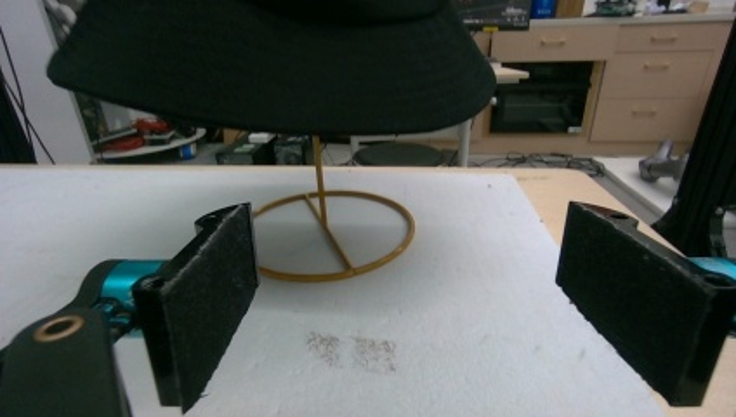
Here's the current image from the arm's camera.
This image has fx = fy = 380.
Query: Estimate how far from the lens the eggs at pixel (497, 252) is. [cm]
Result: This photo doesn't show any eggs.
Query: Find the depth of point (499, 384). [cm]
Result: I'd say 18.1 centimetres.
